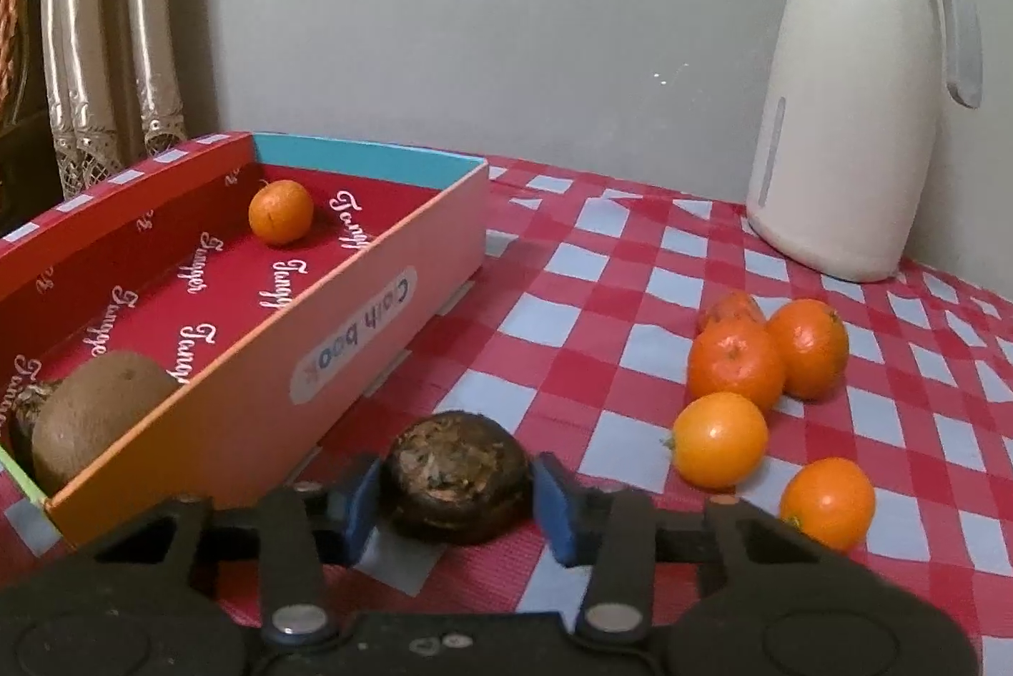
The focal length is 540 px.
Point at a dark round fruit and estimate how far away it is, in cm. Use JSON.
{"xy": [462, 476], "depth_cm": 14.1}
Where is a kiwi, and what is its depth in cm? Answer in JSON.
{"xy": [104, 406], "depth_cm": 12.2}
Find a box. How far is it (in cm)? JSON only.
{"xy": [358, 313], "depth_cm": 17.6}
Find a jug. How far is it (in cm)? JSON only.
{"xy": [851, 91], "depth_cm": 22.1}
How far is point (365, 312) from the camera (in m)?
0.181
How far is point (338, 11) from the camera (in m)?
0.471
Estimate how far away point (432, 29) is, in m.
0.446
